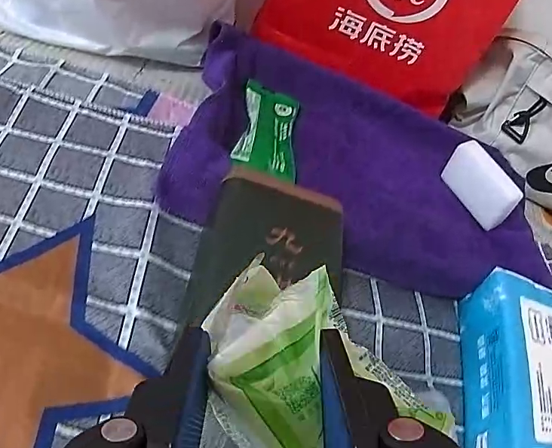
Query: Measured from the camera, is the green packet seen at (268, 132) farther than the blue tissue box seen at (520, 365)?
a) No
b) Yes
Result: b)
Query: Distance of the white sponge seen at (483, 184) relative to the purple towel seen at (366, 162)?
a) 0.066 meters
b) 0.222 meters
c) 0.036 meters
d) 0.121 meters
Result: d)
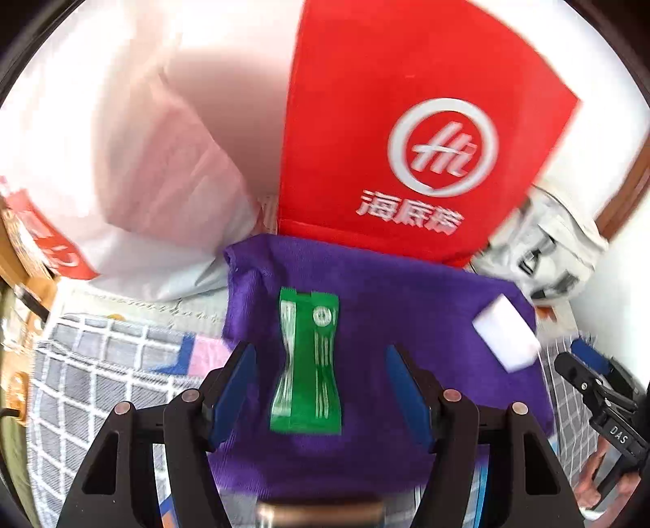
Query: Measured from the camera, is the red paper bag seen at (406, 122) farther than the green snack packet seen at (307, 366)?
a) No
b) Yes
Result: a)
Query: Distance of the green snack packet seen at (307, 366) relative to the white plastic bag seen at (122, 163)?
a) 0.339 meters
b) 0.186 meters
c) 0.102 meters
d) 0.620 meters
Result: b)
